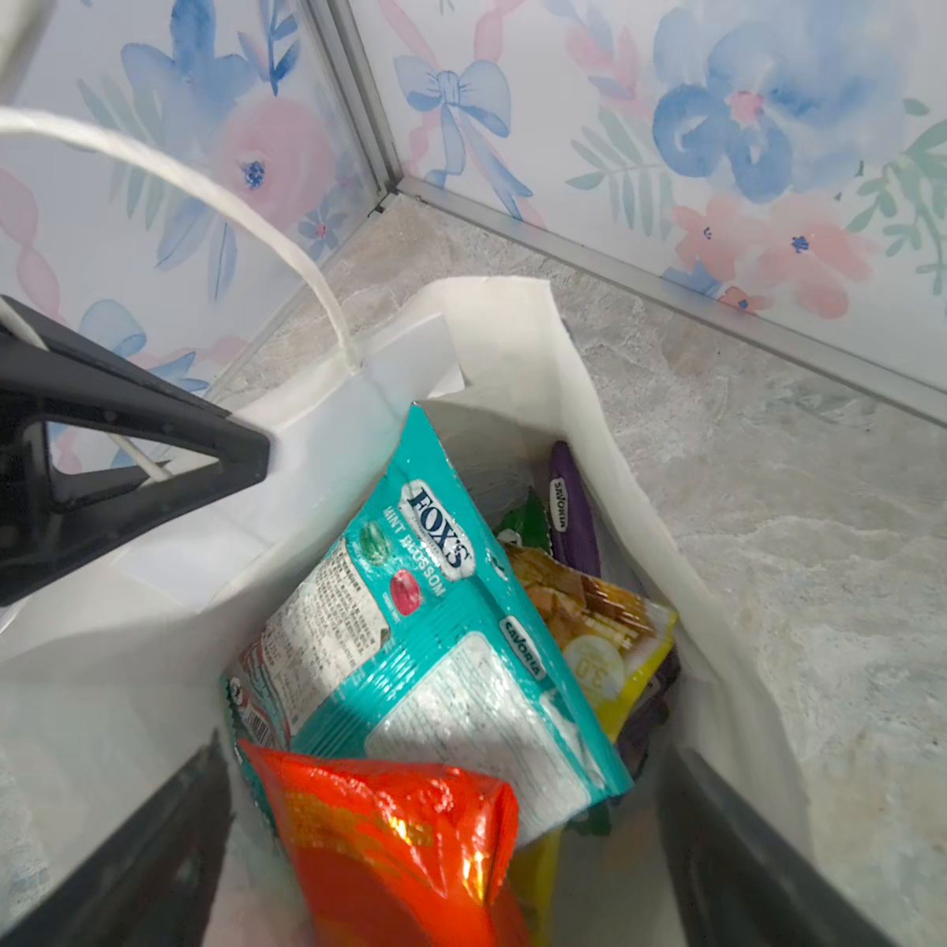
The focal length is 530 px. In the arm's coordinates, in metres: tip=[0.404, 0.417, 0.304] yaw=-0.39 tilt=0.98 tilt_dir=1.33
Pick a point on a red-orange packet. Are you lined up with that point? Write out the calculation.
Red-orange packet: at (400, 836)
Where the gripper would land if lowered straight down: (491, 778)
Offset right in the image ≈ -0.029 m
Offset up in the image ≈ -0.014 m
Image right, in the arm's axes = (cos(yaw), sin(yaw)) = (cos(-0.39), sin(-0.39)) = (0.925, -0.380)
Image up, in the arm's axes = (-sin(yaw), cos(yaw)) = (0.380, 0.925)
Move = offset right · image right + offset up · image up = -0.029 · (0.925, -0.380) + (-0.014) · (0.380, 0.925) = (-0.032, -0.002) m
New position = tip + move = (0.404, 0.417) + (-0.032, -0.002) = (0.372, 0.415) m
Distance to move = √((-0.032)² + (-0.002)²) = 0.032 m
Lined up (within 0.02 m)? 0.032 ≥ 0.02, so no
